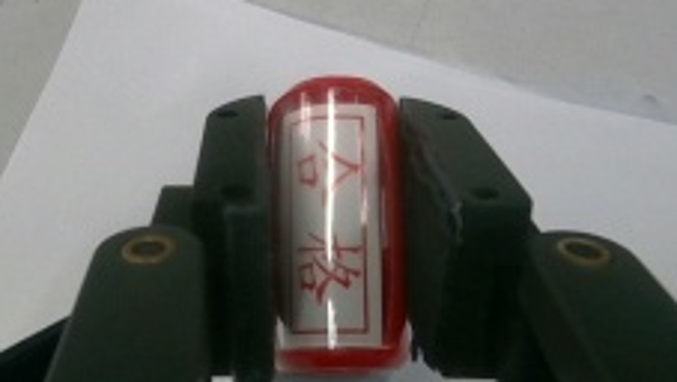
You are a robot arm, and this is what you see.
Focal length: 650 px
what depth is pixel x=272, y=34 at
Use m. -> 0.145m.
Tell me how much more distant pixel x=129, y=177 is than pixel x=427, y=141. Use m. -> 0.033m.
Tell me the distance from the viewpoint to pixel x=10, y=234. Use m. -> 0.129m.
